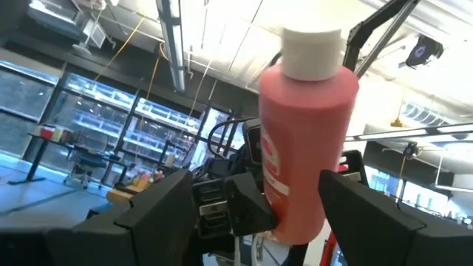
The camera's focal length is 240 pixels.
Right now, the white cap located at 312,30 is 6.6 cm from the gripper tips.
